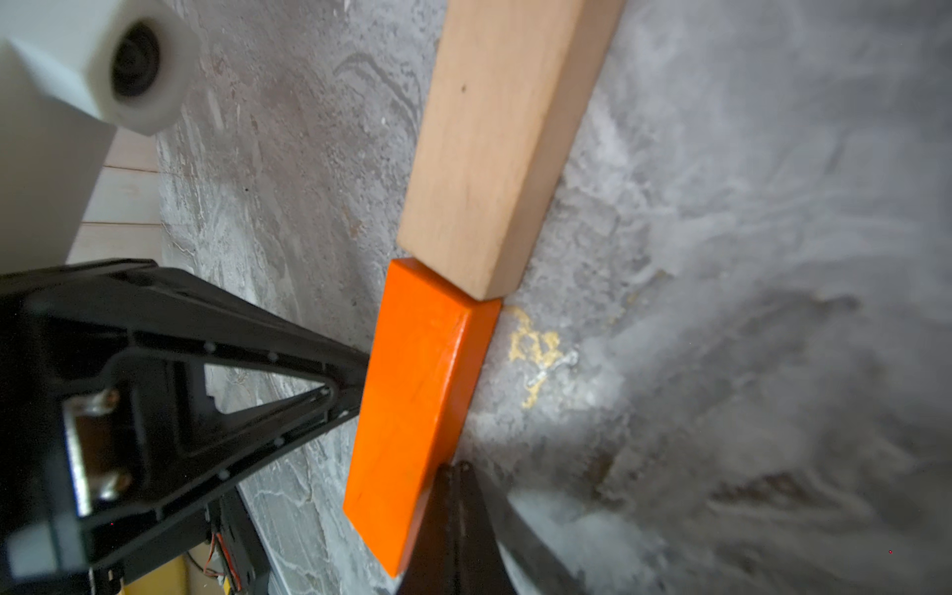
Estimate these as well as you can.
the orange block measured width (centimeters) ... 2.9
